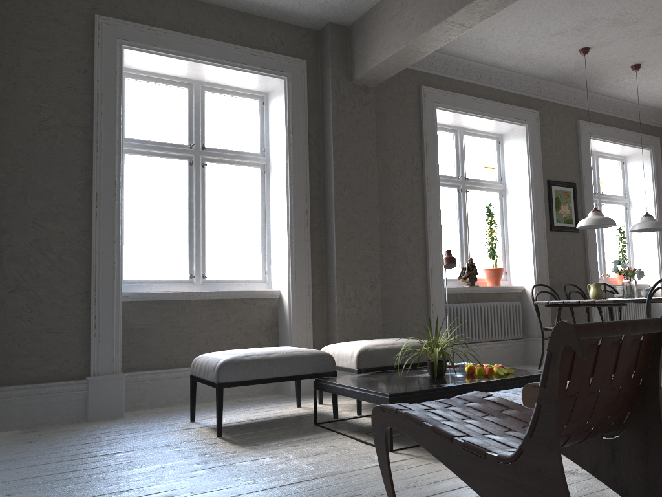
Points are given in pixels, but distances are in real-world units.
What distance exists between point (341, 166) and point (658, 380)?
12.0 ft

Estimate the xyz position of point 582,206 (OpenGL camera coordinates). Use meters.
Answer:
(2.83, 0.53, -7.14)

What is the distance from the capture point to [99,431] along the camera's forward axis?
12.0ft

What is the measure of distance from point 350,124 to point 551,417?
13.2 feet

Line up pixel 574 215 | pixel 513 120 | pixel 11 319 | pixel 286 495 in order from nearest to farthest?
pixel 286 495
pixel 11 319
pixel 513 120
pixel 574 215

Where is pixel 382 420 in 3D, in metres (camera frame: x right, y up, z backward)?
(0.10, -0.67, -2.21)

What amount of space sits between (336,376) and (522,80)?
453cm

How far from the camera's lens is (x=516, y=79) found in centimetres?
661

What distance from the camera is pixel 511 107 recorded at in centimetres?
657

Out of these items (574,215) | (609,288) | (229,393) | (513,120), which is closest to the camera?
(229,393)

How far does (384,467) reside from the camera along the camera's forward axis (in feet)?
7.18

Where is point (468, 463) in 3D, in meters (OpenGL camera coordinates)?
(0.35, -0.68, -1.80)

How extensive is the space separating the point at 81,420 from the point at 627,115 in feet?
24.4

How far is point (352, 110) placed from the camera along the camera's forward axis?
5.21m

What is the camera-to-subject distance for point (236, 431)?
3.55 metres

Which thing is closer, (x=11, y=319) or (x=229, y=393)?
(x=11, y=319)

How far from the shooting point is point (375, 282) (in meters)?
5.17

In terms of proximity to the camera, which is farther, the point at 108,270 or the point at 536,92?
the point at 536,92

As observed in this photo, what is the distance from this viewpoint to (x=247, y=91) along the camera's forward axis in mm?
5305

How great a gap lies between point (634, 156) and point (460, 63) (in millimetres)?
3637

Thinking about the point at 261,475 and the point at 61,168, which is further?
the point at 61,168

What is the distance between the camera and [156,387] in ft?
14.7

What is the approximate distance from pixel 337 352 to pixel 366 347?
0.84ft
